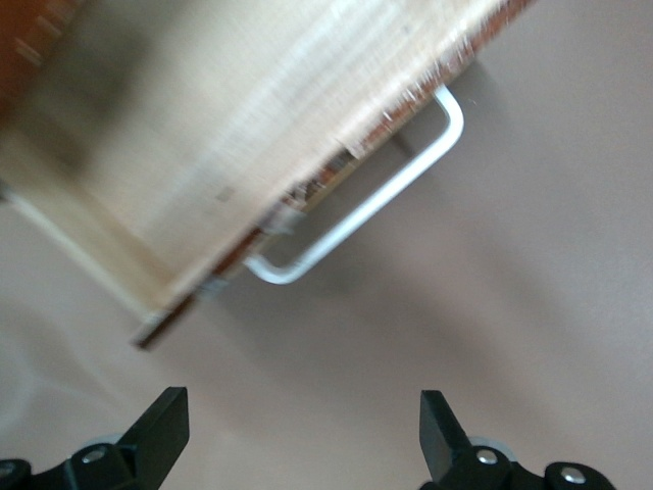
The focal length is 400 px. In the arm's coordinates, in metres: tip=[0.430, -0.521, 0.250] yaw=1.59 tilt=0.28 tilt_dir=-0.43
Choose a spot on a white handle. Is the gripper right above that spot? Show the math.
White handle: pixel (275, 275)
Spot straight below the gripper: (350, 225)
Gap right in the image ≈ -0.041 m
Gap up in the image ≈ 0.006 m (as if seen from straight overhead; perspective puts the point's pixel below the landing spot)
Image right, in the arm's axes = (cos(yaw), sin(yaw)) = (cos(1.59), sin(1.59)) = (-0.019, 1.000)
Image up, in the arm's axes = (-sin(yaw), cos(yaw)) = (-1.000, -0.019)
Move = gap right × image right + gap up × image up = -0.041 × (-0.019, 1.000) + 0.006 × (-1.000, -0.019) = (-0.005, -0.041) m
Goal = tip + move = (0.430, -0.521) + (-0.005, -0.041) = (0.425, -0.562) m
Length of the move = √((-0.005)² + (-0.041)²) = 0.041 m
Lined up (within 0.02 m)? 0.041 ≥ 0.02, so no
